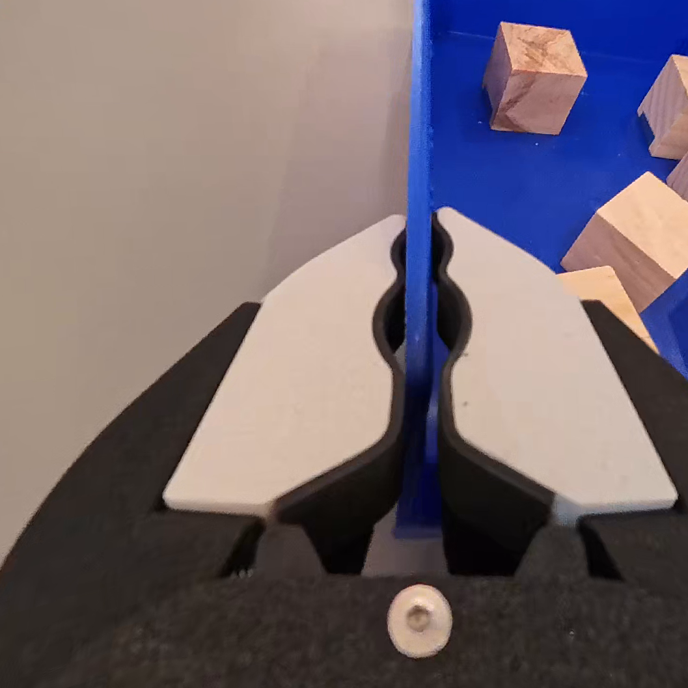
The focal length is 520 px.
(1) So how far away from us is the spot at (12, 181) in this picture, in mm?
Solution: 231 mm
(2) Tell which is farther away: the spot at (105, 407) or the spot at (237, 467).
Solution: The spot at (105, 407)
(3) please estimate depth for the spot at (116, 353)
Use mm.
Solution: 202 mm
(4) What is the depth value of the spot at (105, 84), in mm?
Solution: 258 mm
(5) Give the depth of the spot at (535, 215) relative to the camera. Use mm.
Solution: 232 mm
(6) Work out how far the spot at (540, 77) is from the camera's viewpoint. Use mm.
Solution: 221 mm
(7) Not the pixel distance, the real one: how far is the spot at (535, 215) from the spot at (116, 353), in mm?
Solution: 182 mm
